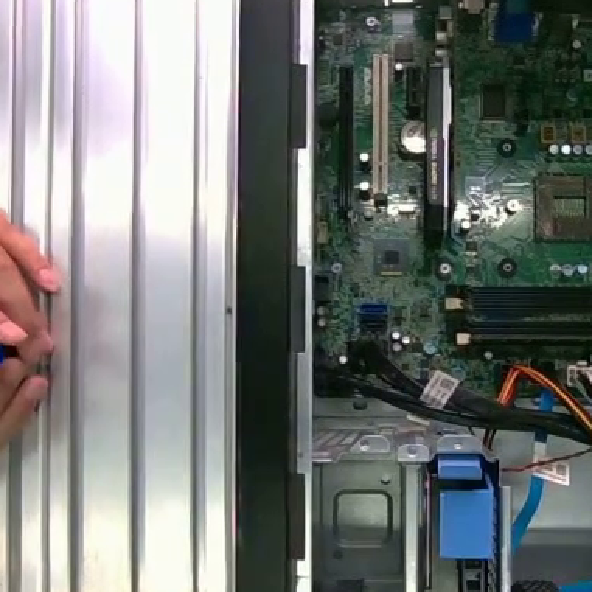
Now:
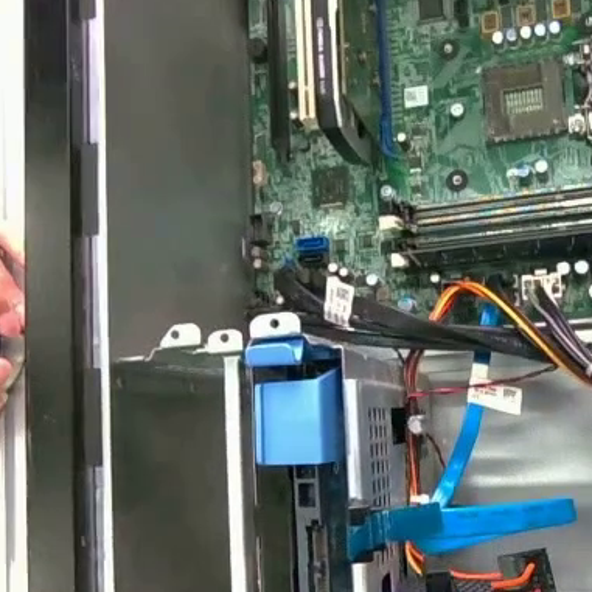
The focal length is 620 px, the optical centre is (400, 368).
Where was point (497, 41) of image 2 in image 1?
[553, 152]
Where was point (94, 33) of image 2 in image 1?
[302, 160]
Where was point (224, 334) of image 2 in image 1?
[412, 448]
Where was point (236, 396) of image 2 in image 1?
[416, 497]
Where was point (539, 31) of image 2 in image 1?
[589, 151]
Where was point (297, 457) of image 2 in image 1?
[467, 552]
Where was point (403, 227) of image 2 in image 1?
[465, 308]
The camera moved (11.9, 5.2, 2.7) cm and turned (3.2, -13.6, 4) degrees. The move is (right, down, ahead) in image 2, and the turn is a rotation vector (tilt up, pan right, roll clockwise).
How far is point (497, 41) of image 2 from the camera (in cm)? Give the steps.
Match in image 1: (553, 152)
Lens distortion: small
Without the rotation = (553, 152) rotated by (-3.2, 13.6, -4) degrees = (701, 157)
Shift in x = 701 - 497 = 204 px
Pixels from centre = 701 - 400 = 301 px
Depth = (focal length · move right - pixels from centre · move ahead) / shift = (620 · 11.9 - 301 · 2.7) / 204 = (7378 - 812.7) / 204 = 6565.3 / 204 = 32.2 cm
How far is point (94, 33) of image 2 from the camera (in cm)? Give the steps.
Match in image 1: (302, 160)
Lens distortion: small
Without the rotation = (302, 160) rotated by (-3.2, 13.6, -4) degrees = (438, 202)
Shift in x = 438 - 94 = 344 px
Pixels from centre = 438 - 400 = 38 px
Depth = (focal length · move right - pixels from centre · move ahead) / shift = (620 · 11.9 - 38 · 2.7) / 344 = (7378 - 102.6) / 344 = 7275.4 / 344 = 21.1 cm
